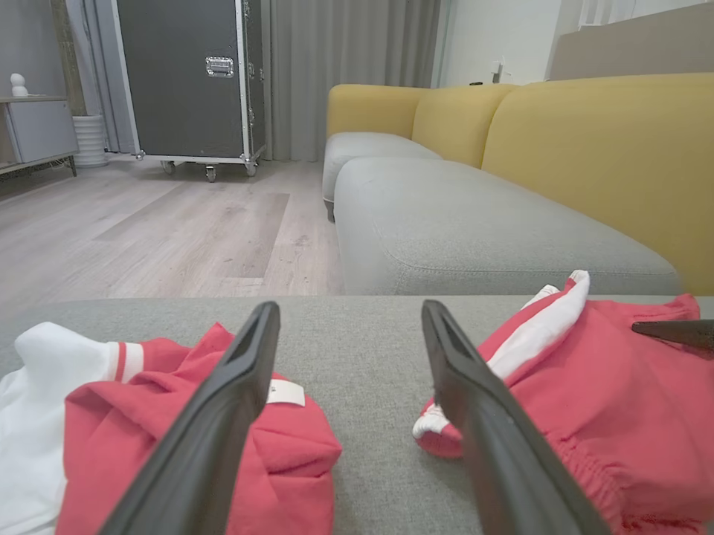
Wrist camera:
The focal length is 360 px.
Camera-to-pale wooden floor located at (132, 224) range?
1.61 metres
What depth would a depth sensor at the camera report for the dark wheeled case located at (193, 74)?
2.15 metres
Is the yellow backrest located at (615, 148) farther from the camera than pixel (10, 181)?
no
How far off is pixel (389, 417) from whoever took this picture?
0.22 metres
Tell me the distance between the camera and pixel (106, 79).
3.02 metres
